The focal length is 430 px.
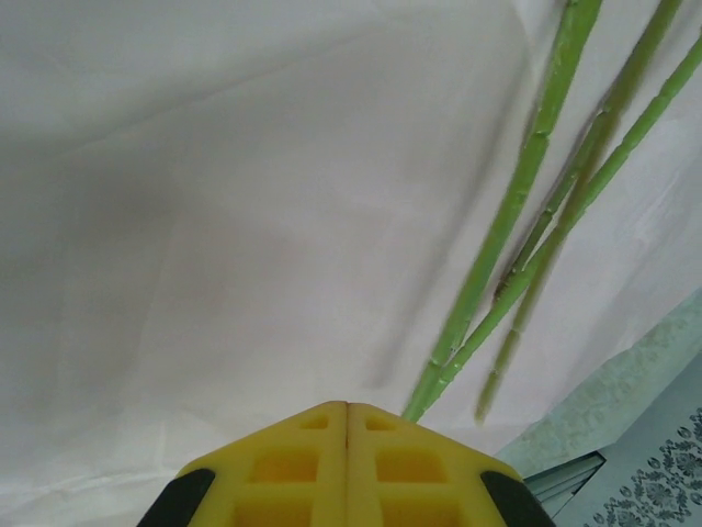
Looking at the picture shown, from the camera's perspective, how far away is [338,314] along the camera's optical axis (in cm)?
13.1

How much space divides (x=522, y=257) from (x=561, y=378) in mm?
156

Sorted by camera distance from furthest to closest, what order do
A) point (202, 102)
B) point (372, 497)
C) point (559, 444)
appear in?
point (559, 444) > point (202, 102) > point (372, 497)

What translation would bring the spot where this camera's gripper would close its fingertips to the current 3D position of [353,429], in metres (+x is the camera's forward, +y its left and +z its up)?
(-0.016, -0.001, 0.005)

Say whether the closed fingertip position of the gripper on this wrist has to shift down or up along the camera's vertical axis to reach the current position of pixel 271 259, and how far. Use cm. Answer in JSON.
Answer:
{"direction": "up", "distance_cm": 3.6}

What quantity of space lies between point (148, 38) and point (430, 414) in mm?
189

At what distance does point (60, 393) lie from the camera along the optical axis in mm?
97

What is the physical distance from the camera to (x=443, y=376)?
0.191 meters

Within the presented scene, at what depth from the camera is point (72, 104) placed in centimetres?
6.9

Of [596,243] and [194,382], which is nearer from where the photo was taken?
[194,382]

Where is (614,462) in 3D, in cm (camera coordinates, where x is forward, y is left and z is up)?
(62.6, -39.8, -28.7)

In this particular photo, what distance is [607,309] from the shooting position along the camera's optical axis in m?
0.257

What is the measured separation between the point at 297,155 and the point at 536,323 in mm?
167

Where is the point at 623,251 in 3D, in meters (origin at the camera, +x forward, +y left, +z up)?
(0.222, -0.145, 0.008)

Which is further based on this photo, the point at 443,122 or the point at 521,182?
the point at 521,182

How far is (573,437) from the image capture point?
0.414 m

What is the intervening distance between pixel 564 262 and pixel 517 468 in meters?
0.247

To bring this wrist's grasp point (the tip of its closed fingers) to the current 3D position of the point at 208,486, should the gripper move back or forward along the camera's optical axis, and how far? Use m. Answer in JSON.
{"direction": "back", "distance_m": 0.034}

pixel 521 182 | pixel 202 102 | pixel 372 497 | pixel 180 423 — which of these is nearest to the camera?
pixel 372 497

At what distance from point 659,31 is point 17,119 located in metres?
0.174

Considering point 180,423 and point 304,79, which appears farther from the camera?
point 180,423

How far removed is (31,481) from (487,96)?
152 millimetres

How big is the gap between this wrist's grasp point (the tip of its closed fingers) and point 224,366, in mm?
42

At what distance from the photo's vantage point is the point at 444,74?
103 millimetres

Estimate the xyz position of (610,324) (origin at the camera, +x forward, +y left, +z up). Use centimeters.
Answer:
(27.7, -17.3, -3.7)

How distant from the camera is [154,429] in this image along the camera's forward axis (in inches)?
4.65

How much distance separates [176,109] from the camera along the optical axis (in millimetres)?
77
